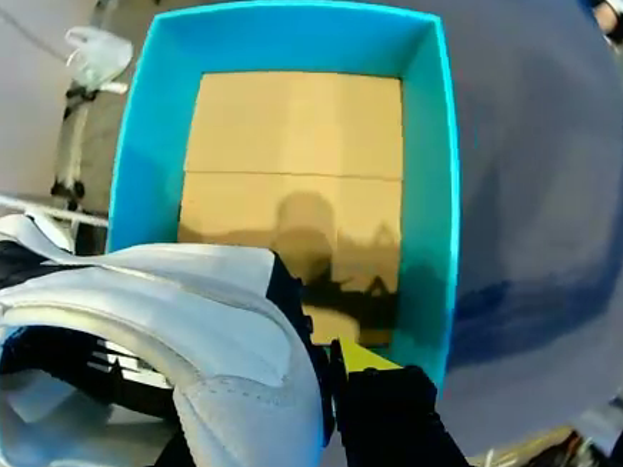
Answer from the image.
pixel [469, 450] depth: 36 centimetres
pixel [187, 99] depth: 34 centimetres
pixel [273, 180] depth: 36 centimetres
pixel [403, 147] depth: 36 centimetres
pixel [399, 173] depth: 36 centimetres
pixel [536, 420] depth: 36 centimetres
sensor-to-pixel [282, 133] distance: 36 centimetres
